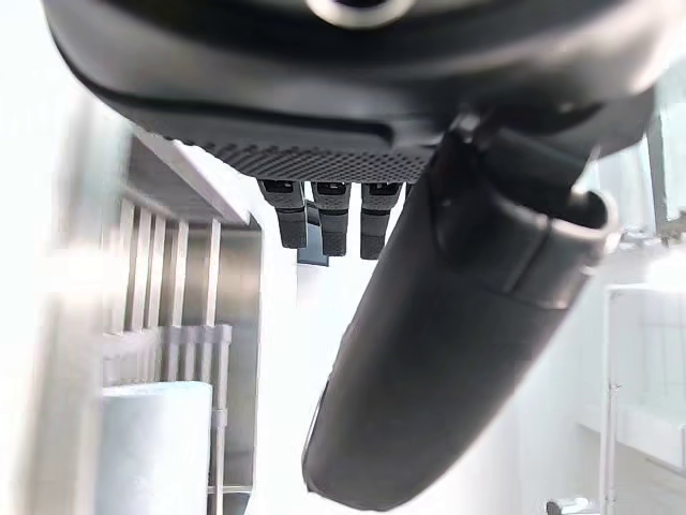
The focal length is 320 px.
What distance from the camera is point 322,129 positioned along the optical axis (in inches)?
1.97

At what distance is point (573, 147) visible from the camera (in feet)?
0.149

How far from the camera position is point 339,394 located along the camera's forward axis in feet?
0.214

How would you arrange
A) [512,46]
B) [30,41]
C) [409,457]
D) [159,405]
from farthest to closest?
[159,405]
[30,41]
[409,457]
[512,46]

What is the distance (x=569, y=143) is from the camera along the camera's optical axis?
4.5 cm

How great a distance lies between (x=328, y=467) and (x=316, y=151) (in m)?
0.072

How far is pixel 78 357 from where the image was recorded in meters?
0.129

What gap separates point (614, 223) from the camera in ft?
0.146

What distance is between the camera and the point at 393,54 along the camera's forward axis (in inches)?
1.53

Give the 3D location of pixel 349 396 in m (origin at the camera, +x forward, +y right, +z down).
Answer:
(0.062, -0.002, 0.024)

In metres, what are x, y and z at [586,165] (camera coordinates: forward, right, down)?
(0.046, 0.033, -0.015)

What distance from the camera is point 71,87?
4.69 inches

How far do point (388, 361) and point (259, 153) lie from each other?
54 mm

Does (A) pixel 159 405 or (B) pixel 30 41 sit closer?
(B) pixel 30 41

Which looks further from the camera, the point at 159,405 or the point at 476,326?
the point at 159,405

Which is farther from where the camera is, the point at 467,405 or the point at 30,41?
the point at 30,41

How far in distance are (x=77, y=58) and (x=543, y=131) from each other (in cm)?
6.6

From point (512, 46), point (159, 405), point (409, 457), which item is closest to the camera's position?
point (512, 46)

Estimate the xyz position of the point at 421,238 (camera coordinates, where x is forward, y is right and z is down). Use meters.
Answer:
(0.049, 0.010, -0.005)

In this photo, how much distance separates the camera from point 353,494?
0.073 meters

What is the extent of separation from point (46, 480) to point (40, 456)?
0.011 meters

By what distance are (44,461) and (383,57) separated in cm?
16.6
